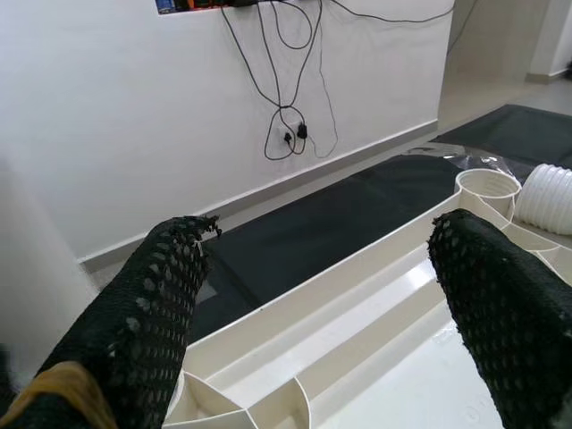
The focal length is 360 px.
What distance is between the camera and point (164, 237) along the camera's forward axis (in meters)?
0.078

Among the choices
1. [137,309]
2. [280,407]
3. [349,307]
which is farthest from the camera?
[349,307]

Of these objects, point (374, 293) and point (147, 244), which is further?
point (374, 293)

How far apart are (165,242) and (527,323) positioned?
0.230 ft

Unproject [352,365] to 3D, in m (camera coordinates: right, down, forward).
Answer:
(0.041, 0.094, 0.224)

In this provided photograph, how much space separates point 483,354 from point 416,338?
17.8 cm

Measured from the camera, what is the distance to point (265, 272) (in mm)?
316

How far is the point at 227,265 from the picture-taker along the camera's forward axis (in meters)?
0.328

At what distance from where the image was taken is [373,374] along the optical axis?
22.0 centimetres

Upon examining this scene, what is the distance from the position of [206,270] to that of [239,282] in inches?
8.63

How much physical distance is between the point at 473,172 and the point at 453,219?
0.333 meters

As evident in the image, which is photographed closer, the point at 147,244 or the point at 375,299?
the point at 147,244

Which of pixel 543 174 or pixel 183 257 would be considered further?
pixel 543 174

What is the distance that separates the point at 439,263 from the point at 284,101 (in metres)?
1.524

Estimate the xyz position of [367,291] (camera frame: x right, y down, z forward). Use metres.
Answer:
(0.064, 0.062, 0.285)

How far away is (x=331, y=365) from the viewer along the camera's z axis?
0.699 ft

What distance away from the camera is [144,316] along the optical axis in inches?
2.49

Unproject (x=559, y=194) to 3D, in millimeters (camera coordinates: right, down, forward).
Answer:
(206, -14, 271)

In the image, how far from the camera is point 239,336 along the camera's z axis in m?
0.238

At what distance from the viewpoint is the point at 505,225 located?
29.4cm

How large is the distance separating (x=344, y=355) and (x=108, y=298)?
0.596ft

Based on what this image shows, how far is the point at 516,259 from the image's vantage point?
0.071 meters

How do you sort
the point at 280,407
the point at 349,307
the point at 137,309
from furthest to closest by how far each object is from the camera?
the point at 349,307 → the point at 280,407 → the point at 137,309
